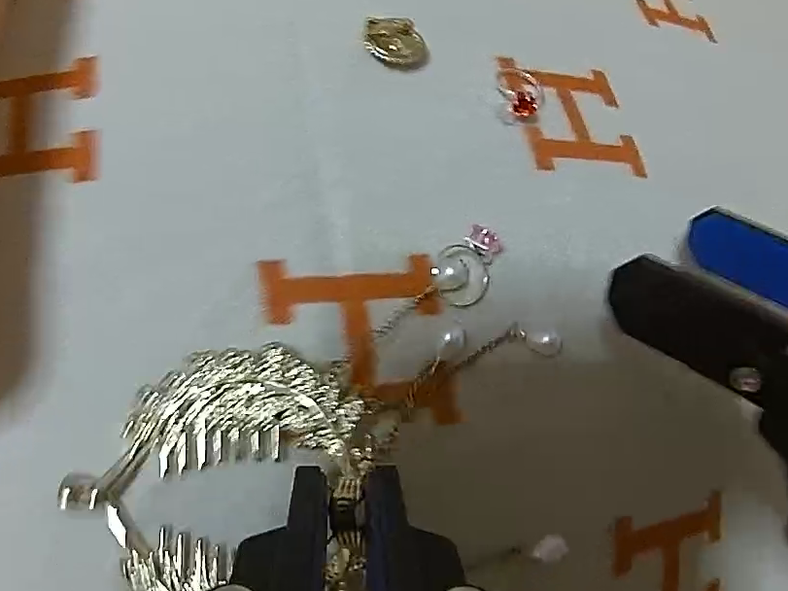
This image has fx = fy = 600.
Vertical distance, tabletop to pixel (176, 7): 0 centimeters
